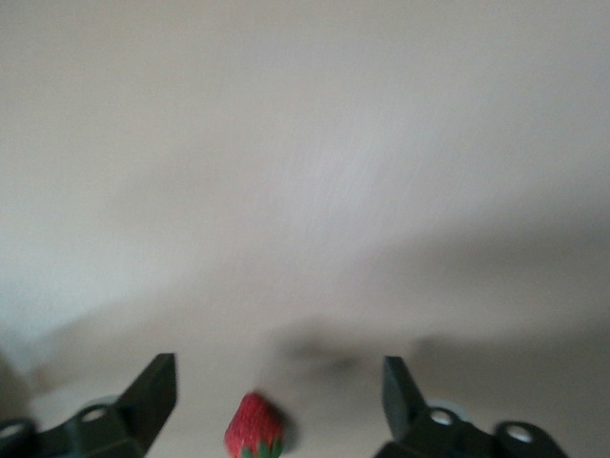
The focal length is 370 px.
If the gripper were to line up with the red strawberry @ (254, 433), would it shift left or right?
Left.
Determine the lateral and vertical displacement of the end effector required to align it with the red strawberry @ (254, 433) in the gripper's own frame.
1.9 cm left, 6.0 cm down.
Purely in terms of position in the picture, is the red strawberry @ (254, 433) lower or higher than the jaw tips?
Lower.
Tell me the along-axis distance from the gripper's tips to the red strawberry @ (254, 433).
3.7 cm.
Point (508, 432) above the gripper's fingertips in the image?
No.
